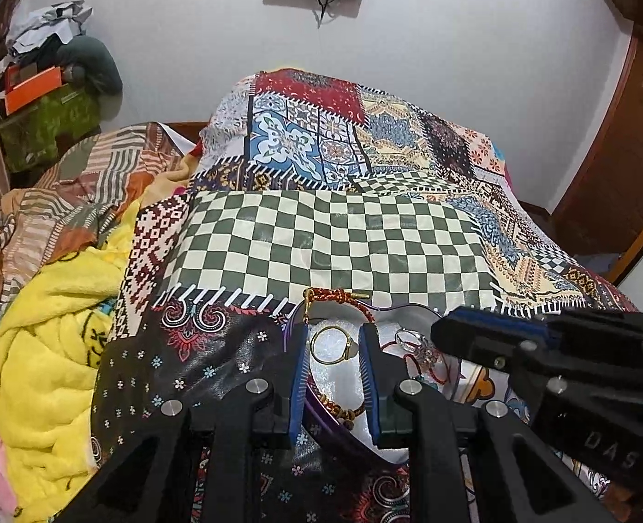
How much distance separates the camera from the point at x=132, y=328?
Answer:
16.2 cm
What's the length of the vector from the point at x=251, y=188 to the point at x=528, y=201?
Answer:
225.6 cm
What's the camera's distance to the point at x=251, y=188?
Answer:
34.7 cm
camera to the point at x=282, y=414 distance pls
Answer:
7.1 cm
